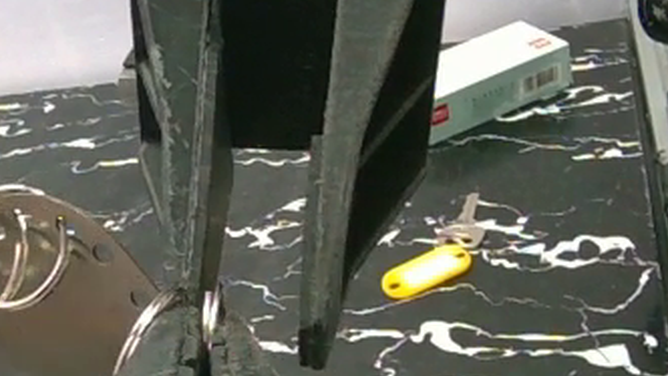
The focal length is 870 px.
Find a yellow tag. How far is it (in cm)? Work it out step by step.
Location: (439, 266)
Opposite edges: (385, 292), (466, 252)
Size in pixels = sqrt((466 - 385)^2 + (292 - 252)^2) = 90 px
Actual size: about 4.8 cm
Distance = focal length * actual size / size in pixels = 870 * 4.8 / 90 = 46.4 cm
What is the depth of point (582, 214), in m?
0.463
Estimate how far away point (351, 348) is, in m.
0.423
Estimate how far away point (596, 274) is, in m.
0.422
